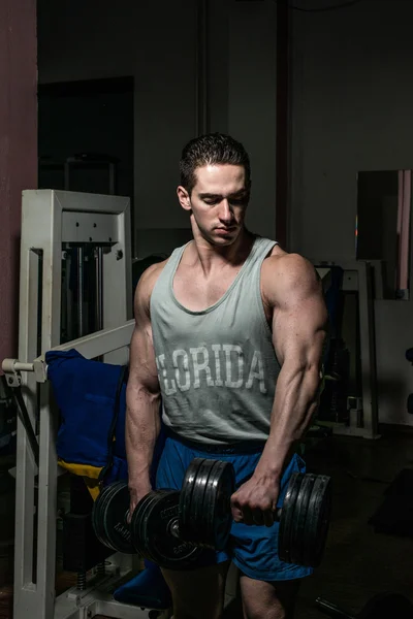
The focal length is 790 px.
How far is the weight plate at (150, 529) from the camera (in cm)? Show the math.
Edge pixels: (164, 490), (148, 559)
Actual span ~ 16.3 cm
Span in pixels = sqrt((164 - 148)**2 + (559 - 490)**2) = 71 px
Depth = focal length * actual span / span in pixels = 790 * 16.3 / 71 = 181.4 cm
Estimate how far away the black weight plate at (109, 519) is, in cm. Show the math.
Edge pixels: (117, 482), (110, 549)
Actual span ~ 16.3 cm
Span in pixels = sqrt((117 - 110)**2 + (549 - 482)**2) = 67 px
Depth = focal length * actual span / span in pixels = 790 * 16.3 / 67 = 192.2 cm
